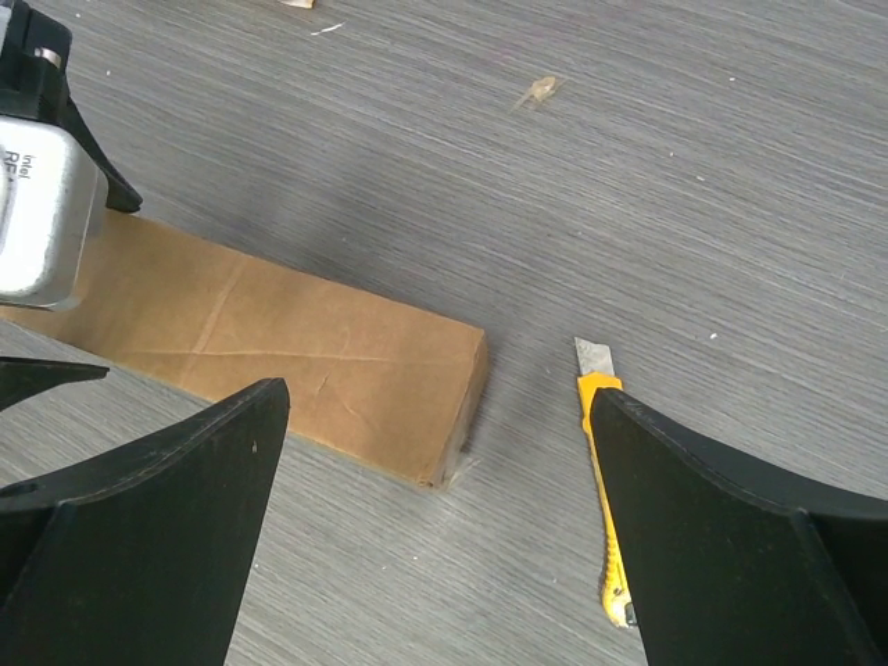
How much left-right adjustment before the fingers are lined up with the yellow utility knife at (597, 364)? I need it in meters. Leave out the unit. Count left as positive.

-0.084

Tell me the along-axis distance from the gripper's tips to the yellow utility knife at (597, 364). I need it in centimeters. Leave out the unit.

9.4

